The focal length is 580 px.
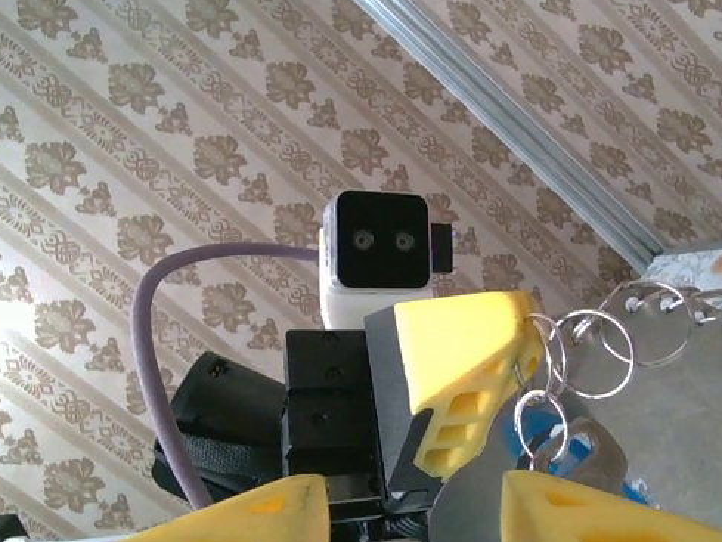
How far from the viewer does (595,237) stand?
0.877m

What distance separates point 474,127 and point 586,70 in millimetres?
203

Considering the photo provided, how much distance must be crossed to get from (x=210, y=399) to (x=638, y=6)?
0.552 metres

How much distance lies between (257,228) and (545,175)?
432mm

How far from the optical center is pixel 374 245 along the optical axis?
0.237m

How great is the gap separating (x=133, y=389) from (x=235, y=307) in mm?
160

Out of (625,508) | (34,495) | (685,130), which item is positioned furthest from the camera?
(34,495)

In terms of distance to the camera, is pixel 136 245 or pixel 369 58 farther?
pixel 369 58

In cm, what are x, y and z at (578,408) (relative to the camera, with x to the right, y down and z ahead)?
(6.2, 3.9, 16.0)

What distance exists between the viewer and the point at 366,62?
0.824 m

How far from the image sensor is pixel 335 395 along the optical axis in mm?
206

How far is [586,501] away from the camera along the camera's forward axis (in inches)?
2.95

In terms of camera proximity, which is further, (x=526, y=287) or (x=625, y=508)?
(x=526, y=287)

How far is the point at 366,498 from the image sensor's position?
19.8 cm

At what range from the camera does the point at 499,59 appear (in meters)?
0.776

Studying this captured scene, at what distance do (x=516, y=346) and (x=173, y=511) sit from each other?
72.3 cm

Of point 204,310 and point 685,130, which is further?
point 204,310

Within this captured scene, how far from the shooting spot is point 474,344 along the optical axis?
0.150 meters

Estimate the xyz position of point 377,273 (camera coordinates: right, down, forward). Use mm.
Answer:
(7, 1, 236)

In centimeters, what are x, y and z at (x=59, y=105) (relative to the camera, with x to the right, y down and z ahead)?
(-37.4, -20.6, 74.7)

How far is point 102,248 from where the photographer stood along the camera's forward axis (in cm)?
74.8

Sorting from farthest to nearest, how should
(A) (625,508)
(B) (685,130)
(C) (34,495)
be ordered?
(C) (34,495)
(B) (685,130)
(A) (625,508)

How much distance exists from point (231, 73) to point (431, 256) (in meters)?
0.635
